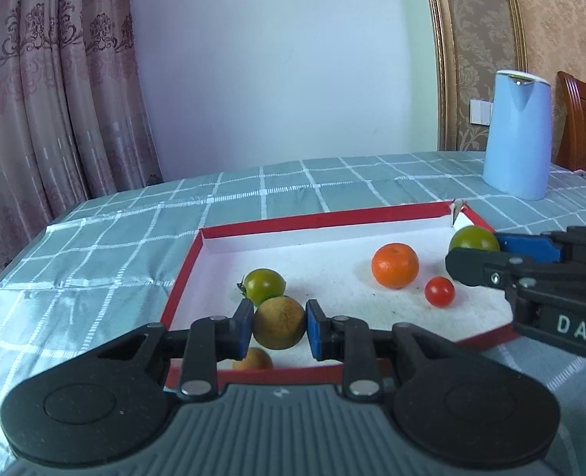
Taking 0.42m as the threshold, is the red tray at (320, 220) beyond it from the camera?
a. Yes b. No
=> b
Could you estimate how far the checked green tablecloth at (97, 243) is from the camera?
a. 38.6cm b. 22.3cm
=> a
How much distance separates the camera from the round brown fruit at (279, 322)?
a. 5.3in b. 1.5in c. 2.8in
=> a
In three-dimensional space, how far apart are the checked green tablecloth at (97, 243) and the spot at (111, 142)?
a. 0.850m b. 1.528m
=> a
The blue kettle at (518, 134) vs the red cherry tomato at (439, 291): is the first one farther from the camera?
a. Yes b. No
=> a
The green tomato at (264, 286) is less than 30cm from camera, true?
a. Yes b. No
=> a
